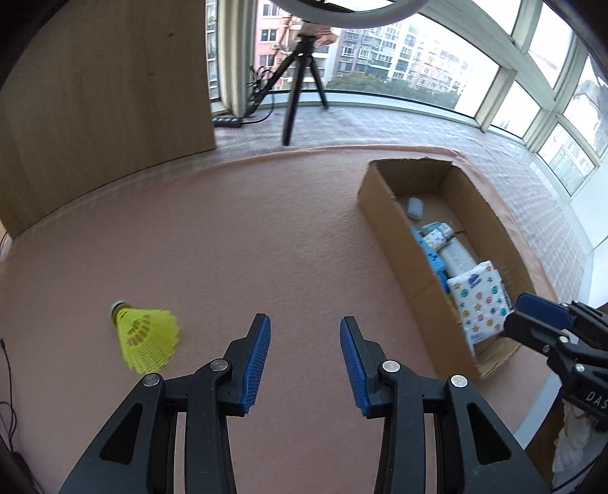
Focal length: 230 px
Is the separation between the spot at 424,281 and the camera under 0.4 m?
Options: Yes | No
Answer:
Yes
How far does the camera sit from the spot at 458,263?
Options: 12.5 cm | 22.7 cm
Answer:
22.7 cm
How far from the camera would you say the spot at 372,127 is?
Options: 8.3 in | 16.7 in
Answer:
16.7 in
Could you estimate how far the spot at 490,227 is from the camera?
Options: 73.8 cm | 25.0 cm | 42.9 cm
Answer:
25.0 cm
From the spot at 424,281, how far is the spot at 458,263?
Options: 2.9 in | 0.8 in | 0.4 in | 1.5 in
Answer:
2.9 in
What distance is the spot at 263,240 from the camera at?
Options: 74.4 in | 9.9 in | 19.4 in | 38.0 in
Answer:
9.9 in
